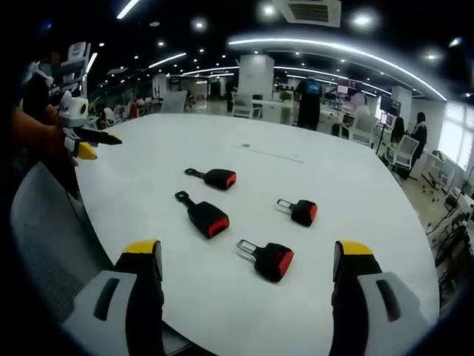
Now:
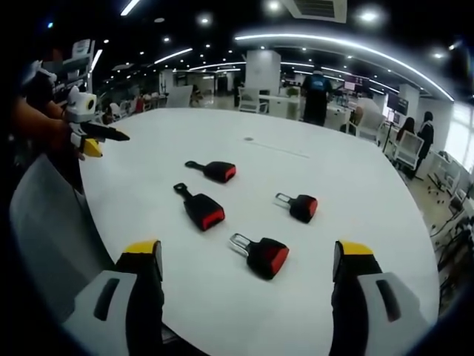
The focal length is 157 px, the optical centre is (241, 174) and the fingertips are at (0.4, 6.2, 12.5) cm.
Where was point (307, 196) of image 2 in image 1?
[307, 201]
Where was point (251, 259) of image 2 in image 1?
[258, 264]
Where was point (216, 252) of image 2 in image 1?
[223, 258]
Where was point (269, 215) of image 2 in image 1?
[271, 220]
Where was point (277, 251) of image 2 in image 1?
[283, 255]
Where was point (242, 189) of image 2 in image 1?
[243, 196]
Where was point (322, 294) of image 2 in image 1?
[323, 295]
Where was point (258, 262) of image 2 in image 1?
[266, 267]
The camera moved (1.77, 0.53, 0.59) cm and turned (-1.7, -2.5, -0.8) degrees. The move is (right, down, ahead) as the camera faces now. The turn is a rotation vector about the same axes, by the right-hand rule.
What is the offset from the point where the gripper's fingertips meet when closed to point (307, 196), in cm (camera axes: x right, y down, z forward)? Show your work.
Match in image 1: (307, 201)
Lens distortion: small
Corrected for the turn = (307, 201) rotated by (1.7, 2.5, 0.8) degrees = (315, 198)
Parallax in x = 315 - 307 = 8 px, too small to triangulate
Depth by eye: about 29.3 cm
Right of the camera: about 13.3 cm
Down from the camera: about 4.6 cm
From the fingertips = (right, down, depth) - fingertips = (13.3, 4.6, 29.3) - (0.4, 6.2, 12.5) = (12.9, -1.6, 16.8) cm
If I closed now, would that point be between the fingertips? no
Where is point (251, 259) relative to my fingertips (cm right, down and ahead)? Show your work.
Match in image 1: (258, 264)
Lens distortion: too large to triangulate
Depth by eye: about 19.3 cm
Right of the camera: about 1.3 cm
Down from the camera: about 11.8 cm
From the fingertips = (right, down, depth) - fingertips = (1.3, 11.8, 19.3) - (0.4, 6.2, 12.5) = (0.9, 5.6, 6.8) cm
If I closed now, would that point be between the fingertips? no
